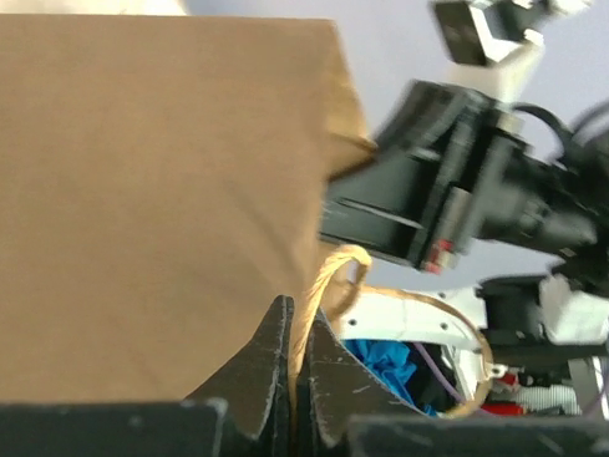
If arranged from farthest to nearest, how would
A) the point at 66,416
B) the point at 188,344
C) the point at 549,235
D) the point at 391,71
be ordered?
the point at 391,71, the point at 549,235, the point at 188,344, the point at 66,416

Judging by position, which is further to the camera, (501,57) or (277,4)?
(277,4)

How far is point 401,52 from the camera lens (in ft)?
2.47

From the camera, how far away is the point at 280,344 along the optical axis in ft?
0.34

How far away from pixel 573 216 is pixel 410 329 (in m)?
0.29

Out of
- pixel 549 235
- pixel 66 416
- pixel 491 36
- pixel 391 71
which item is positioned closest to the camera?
pixel 66 416

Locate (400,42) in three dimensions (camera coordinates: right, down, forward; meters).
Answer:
(0.132, -0.255, 0.745)

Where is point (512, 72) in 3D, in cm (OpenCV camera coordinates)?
(11.3, -8.4, 29.3)

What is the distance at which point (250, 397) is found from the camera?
0.08 m

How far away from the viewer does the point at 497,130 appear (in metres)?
0.28

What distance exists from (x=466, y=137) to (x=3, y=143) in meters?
0.22

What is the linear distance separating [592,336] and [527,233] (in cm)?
27.9

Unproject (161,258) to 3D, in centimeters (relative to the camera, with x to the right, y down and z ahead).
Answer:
(-4.4, 0.9, 16.4)

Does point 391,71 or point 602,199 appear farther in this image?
point 391,71

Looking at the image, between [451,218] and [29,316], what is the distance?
0.21 meters

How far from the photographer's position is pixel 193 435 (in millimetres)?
35

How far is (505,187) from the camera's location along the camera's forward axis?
0.31 m

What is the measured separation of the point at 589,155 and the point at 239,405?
29.7cm

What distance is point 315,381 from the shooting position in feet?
0.28

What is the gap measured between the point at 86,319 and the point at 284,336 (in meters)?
0.07

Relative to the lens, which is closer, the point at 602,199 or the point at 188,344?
the point at 188,344

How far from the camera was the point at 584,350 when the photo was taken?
0.56 meters

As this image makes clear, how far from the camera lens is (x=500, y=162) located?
11.40 inches
